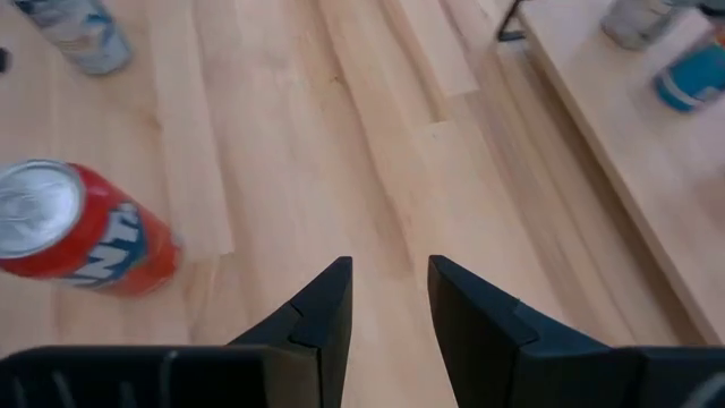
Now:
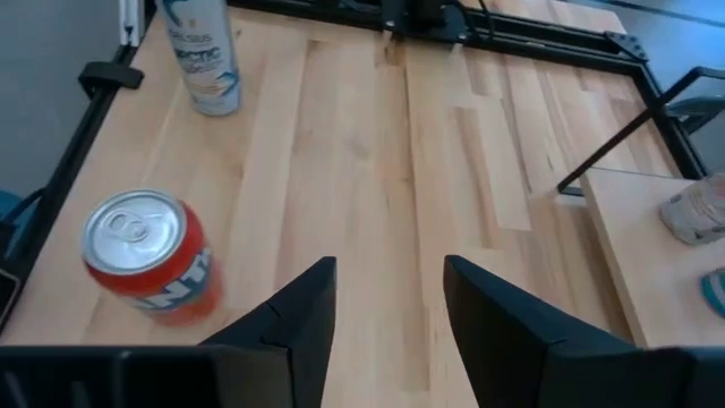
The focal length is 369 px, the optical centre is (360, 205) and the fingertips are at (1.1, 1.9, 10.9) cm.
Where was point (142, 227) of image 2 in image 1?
[31, 201]
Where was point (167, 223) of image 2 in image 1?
[64, 189]
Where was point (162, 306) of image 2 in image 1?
[104, 277]
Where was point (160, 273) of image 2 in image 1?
[73, 242]
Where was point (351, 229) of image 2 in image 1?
[295, 150]
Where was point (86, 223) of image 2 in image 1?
out of view
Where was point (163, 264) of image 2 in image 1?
[72, 232]
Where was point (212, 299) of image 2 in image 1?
[167, 257]
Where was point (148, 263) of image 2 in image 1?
[54, 236]
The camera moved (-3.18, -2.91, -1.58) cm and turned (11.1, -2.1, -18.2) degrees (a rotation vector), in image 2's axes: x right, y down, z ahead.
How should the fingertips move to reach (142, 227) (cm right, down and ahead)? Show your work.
Same point in image 1: (31, 201)
Lens distortion: small
Corrected for the turn = (31, 201) rotated by (-11.1, 2.1, 18.2) degrees = (63, 174)
Parallax in x = 63 - 142 = -79 px
Pixels from centre = 63 - 360 = -297 px
Depth = (focal length * move right - pixels from centre * move ahead) / parallax = (369 * (-3.18) - (-297) * (-1.58)) / (-79) = (-1173.42 - 469.26) / (-79) = -1642.68 / (-79) = 20.8 cm
Right of the camera = (x - centre x) * depth / focal length = (142 - 360) * 20.8 / 369 = -12.3 cm
Down from the camera = (y - centre y) * depth / focal length = (227 - 205) * 20.8 / 369 = 1.2 cm
Offset = (right, down, depth) - fingertips = (-12.3, 1.2, 20.8) - (1.1, 1.9, 10.9) = (-13.4, -0.7, 9.9) cm
Between the fingers? no
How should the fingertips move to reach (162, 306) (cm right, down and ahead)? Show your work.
Same point in image 1: (104, 277)
Lens distortion: small
Corrected for the turn = (104, 277) rotated by (-11.1, 2.1, 18.2) degrees = (94, 266)
Parallax in x = 94 - 162 = -68 px
Pixels from centre = 94 - 360 = -266 px
Depth = (focal length * move right - pixels from centre * move ahead) / parallax = (369 * (-3.18) - (-266) * (-1.58)) / (-68) = (-1173.42 - 420.28) / (-68) = -1593.7 / (-68) = 23.4 cm
Right of the camera ~ -12.7 cm
Down from the camera ~ 6.5 cm
Offset = (right, down, depth) - fingertips = (-12.7, 6.5, 23.4) - (1.1, 1.9, 10.9) = (-13.8, 4.6, 12.5) cm
Between the fingers? no
